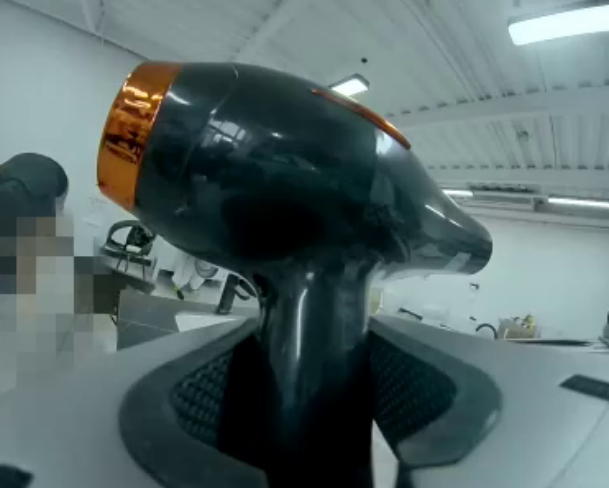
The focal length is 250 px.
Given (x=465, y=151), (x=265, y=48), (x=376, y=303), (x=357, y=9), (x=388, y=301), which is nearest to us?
(x=357, y=9)

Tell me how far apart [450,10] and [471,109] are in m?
1.136

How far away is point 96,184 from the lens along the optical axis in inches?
88.30

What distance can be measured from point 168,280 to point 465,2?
3869 millimetres

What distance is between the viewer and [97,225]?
7.744ft

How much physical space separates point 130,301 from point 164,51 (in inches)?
128.98

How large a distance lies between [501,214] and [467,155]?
6.107ft

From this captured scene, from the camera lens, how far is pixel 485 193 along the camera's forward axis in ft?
12.250

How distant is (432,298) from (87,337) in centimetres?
567.8

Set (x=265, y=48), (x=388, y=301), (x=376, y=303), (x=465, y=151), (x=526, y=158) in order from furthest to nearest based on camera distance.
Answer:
(x=388, y=301) > (x=376, y=303) > (x=465, y=151) > (x=526, y=158) > (x=265, y=48)

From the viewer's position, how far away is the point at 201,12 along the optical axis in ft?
5.323

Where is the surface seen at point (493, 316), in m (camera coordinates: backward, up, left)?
(-4.179, -1.521, -3.620)

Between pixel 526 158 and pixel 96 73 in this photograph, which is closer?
pixel 96 73

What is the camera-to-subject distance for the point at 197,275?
9.322 ft

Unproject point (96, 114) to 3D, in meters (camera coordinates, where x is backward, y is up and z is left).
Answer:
(-2.208, 1.470, 2.554)

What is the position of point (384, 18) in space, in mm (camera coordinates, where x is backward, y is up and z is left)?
(-1324, 1627, -609)

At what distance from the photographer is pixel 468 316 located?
4526mm

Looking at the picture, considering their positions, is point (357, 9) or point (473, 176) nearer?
point (357, 9)

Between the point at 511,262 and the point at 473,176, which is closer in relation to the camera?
the point at 473,176

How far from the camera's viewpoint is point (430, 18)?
118.4 centimetres

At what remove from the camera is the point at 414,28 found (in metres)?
1.327

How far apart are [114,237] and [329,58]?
9.945ft

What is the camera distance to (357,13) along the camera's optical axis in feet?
4.423
